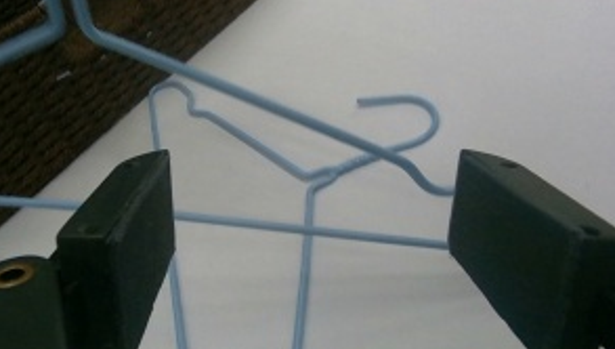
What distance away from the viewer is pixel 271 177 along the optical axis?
12.31 inches

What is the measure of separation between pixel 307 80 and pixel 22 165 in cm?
24.4

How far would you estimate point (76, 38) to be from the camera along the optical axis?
1.180ft

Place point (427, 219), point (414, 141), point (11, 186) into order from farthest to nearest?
1. point (11, 186)
2. point (414, 141)
3. point (427, 219)

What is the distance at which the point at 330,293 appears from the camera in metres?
0.25

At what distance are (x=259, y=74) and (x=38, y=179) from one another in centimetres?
20.9

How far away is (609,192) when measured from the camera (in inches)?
9.59

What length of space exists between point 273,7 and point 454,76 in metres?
0.23

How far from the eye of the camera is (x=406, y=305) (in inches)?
9.10

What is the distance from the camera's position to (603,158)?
0.843 ft

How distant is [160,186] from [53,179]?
347mm

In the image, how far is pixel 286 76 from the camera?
385 mm

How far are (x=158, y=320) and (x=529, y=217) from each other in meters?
0.23

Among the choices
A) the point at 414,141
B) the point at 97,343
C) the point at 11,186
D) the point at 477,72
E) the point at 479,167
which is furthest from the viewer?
the point at 11,186

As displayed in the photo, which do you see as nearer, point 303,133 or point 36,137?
point 303,133

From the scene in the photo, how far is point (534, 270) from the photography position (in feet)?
0.26

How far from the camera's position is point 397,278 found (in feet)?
0.79

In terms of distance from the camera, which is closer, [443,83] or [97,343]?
[97,343]

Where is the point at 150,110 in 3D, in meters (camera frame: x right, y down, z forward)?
(-0.144, -0.058, 0.405)

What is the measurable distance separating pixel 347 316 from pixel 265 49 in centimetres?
27.3

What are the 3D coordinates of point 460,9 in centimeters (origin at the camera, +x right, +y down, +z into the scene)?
(12.6, -13.6, 38.3)

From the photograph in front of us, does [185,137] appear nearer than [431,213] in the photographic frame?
No

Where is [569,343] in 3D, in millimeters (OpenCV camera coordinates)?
(41, 27, 76)
